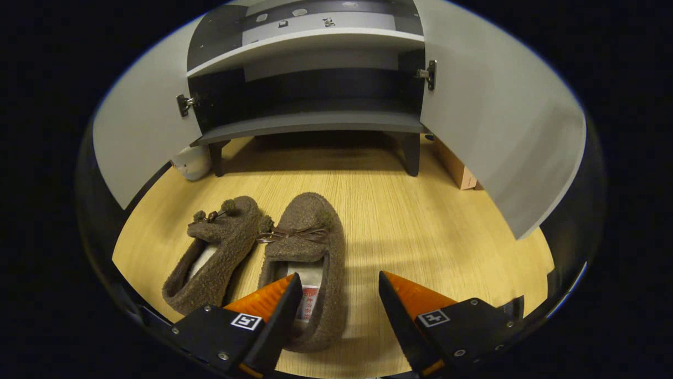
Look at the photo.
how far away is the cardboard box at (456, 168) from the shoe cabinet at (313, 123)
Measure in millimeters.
Approx. 310 millimeters
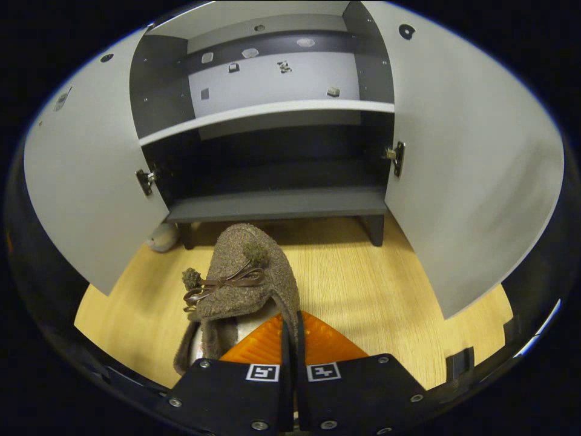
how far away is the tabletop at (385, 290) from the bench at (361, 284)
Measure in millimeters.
Approx. 52 millimeters
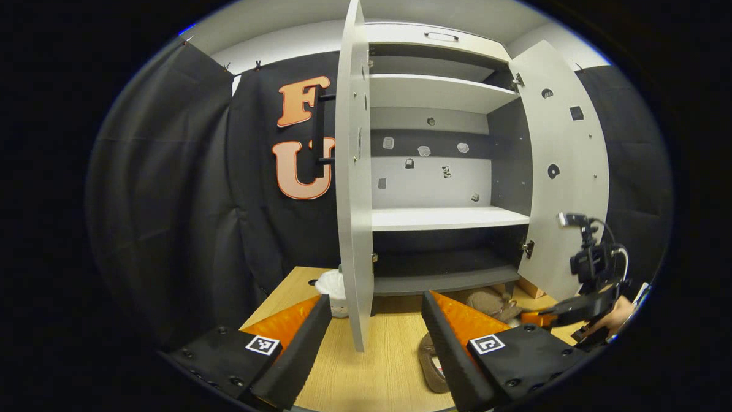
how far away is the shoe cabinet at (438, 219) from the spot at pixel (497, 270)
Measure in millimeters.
Approx. 300 millimeters
